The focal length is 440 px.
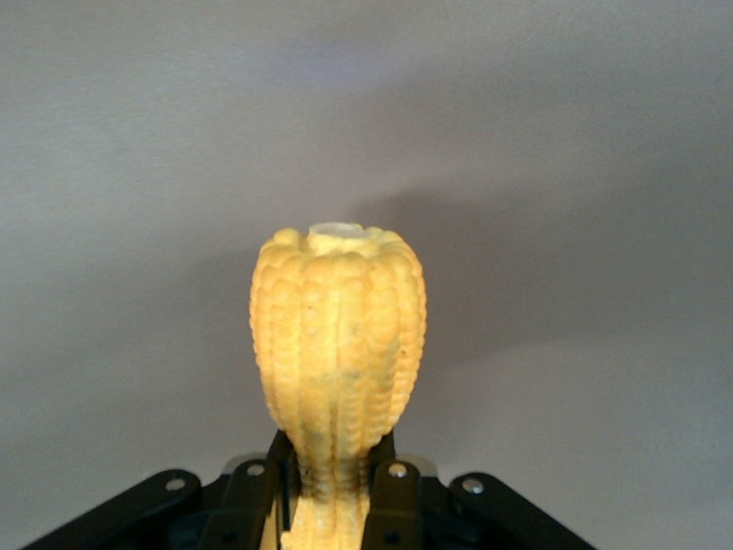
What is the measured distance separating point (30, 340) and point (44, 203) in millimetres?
70

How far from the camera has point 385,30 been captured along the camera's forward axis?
0.165 metres

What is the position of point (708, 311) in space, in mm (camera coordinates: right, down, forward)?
(163, 16, 211)

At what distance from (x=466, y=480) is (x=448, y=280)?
104 millimetres

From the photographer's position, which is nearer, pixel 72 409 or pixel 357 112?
pixel 357 112

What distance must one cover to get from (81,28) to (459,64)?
0.466 ft

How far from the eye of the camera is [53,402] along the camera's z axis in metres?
0.223

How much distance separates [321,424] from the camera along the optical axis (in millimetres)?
125

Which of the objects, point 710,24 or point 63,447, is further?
point 63,447

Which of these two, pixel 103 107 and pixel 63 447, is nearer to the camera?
pixel 103 107

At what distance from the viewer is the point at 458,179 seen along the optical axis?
18.6 cm

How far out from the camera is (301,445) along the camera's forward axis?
0.131 metres

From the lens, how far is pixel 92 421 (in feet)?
0.747

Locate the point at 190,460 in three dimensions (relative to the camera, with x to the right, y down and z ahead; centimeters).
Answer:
(-9.7, 9.9, 23.8)

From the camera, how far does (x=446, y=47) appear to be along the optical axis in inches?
6.59

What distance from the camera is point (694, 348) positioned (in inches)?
8.59

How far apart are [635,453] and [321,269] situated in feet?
0.739

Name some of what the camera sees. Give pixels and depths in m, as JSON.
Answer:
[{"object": "corn", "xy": [338, 332], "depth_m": 0.116}]
